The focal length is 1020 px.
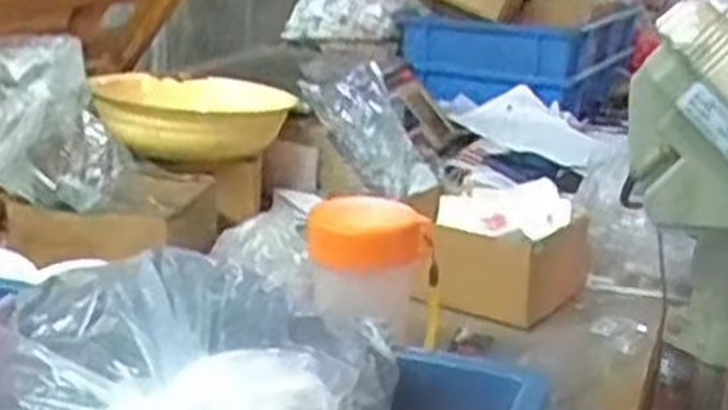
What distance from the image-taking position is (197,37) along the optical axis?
1.636 meters

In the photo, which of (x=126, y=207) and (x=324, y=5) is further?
(x=324, y=5)

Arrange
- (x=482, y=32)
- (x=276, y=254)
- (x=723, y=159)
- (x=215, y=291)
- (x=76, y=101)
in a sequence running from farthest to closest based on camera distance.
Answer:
(x=482, y=32) > (x=76, y=101) > (x=276, y=254) > (x=723, y=159) > (x=215, y=291)

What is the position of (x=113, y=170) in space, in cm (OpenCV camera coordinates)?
(-20.1, -2.8, 82.6)

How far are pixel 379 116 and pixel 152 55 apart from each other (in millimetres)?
495

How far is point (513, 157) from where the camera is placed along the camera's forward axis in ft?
4.181

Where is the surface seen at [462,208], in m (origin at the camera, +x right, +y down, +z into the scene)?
(0.089, 0.004, 0.916)

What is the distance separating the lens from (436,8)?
159.8 centimetres

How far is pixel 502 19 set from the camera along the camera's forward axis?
1.523 meters

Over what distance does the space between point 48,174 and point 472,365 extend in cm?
44.4

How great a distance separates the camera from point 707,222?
617 mm

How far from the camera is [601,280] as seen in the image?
879 millimetres

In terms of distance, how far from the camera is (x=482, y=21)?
1547 millimetres

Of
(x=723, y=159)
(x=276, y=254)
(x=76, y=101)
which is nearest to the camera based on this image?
(x=723, y=159)

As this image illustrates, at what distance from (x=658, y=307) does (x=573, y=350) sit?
0.142m

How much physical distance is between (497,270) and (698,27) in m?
0.294

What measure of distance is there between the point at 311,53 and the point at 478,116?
1.111 feet

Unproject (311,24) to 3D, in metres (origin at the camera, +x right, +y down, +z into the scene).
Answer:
(-0.082, -0.283, 1.612)

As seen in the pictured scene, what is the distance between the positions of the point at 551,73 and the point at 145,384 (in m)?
1.250

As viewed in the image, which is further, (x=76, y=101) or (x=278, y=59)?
(x=278, y=59)

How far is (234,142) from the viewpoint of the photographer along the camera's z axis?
0.978m

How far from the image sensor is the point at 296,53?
1630 millimetres

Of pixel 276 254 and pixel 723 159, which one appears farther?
pixel 276 254
